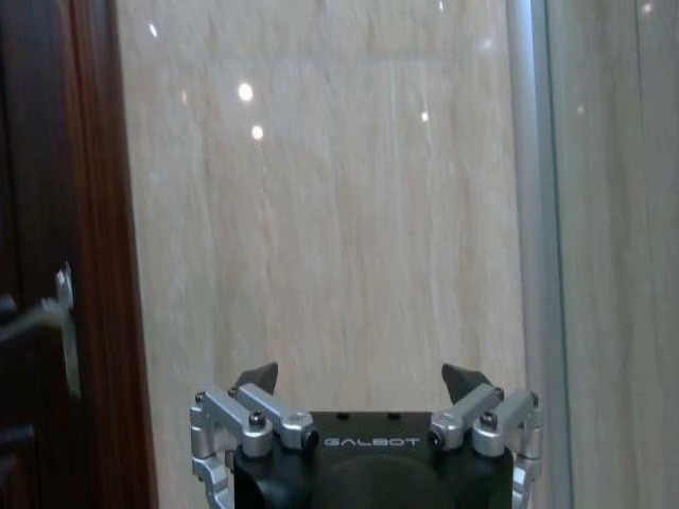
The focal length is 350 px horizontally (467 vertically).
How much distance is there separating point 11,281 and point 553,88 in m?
0.79

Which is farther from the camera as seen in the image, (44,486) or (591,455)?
(591,455)

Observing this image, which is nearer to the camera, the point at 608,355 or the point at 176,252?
the point at 176,252

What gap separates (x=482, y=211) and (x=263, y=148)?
1.007 feet

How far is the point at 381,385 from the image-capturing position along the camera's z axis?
466 mm

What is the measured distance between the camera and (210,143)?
1.398 feet

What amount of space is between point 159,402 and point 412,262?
350 mm

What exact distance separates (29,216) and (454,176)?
0.59 m

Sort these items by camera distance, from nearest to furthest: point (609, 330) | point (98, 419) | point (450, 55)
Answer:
1. point (98, 419)
2. point (450, 55)
3. point (609, 330)

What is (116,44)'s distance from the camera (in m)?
0.39

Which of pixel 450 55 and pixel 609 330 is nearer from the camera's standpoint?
pixel 450 55

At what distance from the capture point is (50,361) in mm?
481

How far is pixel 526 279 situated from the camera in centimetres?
48.7

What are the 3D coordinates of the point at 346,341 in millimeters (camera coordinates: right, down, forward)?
(4, 78, 457)

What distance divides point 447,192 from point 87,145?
44.4 centimetres

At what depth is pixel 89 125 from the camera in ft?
1.26

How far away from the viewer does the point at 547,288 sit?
506 mm

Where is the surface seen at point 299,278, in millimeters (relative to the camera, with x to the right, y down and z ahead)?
(-57, 15, 446)

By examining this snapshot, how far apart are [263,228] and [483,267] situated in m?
0.31

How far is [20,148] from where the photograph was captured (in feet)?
1.53

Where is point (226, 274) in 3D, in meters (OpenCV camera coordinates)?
(-0.147, 0.010, 0.432)

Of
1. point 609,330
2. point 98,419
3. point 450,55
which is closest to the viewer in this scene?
point 98,419

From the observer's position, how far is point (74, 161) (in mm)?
389
